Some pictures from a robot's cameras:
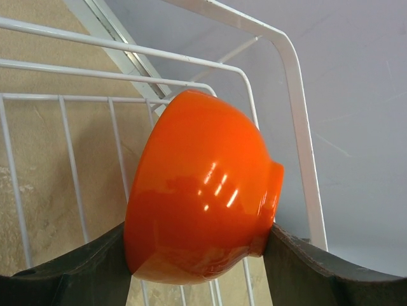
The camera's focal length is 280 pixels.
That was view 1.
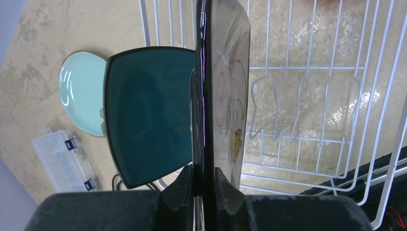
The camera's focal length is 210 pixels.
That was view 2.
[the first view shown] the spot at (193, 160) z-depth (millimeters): 107
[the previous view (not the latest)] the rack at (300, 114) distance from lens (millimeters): 182
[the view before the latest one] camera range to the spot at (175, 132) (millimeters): 112
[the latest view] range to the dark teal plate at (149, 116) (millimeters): 273
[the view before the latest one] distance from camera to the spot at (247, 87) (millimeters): 203
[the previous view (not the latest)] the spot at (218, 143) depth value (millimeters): 112
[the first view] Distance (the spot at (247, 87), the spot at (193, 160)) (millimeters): 115
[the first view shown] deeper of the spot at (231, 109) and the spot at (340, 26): spot at (340, 26)
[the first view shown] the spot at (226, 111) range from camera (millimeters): 126
